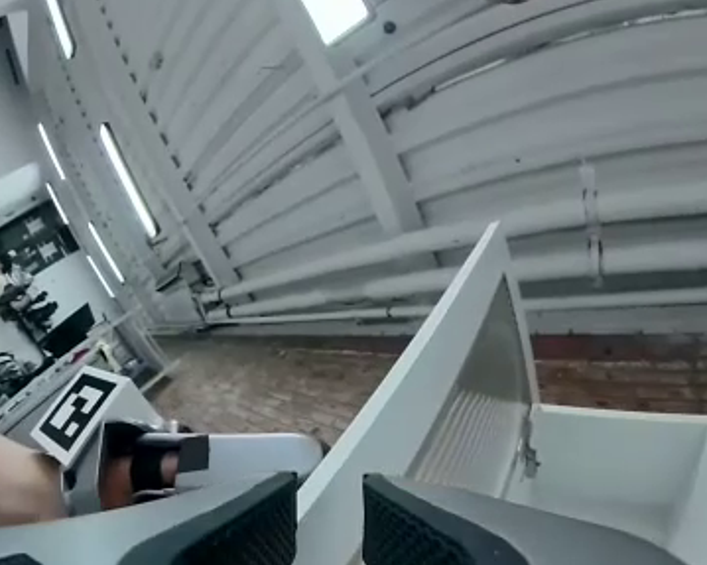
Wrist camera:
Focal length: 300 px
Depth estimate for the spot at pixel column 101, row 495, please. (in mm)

90

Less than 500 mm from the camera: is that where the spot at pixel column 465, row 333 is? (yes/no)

yes

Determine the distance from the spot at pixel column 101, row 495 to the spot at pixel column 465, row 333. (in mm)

256

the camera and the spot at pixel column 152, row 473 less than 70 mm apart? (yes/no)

no

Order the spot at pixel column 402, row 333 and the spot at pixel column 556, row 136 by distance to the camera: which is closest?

spot at pixel column 556, row 136

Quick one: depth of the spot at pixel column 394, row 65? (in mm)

1183

